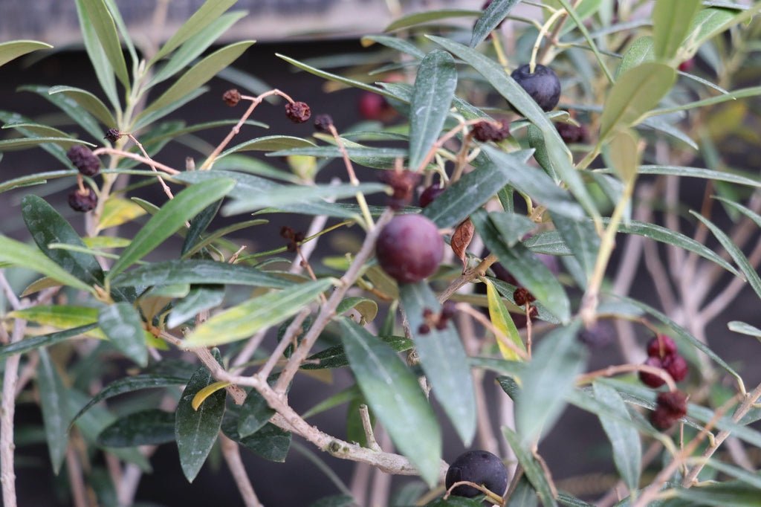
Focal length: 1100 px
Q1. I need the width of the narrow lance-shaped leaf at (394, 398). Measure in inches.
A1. About 0.4 in

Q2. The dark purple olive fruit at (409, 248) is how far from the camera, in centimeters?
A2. About 21.7 cm

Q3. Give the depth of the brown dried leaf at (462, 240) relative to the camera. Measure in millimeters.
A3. About 265 mm

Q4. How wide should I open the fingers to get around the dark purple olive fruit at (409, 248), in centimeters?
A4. About 1.4 cm

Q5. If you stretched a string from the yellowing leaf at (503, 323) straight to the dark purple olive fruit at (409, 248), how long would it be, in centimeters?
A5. About 6.0 cm

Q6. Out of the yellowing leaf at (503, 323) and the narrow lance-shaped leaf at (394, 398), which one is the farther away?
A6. The yellowing leaf

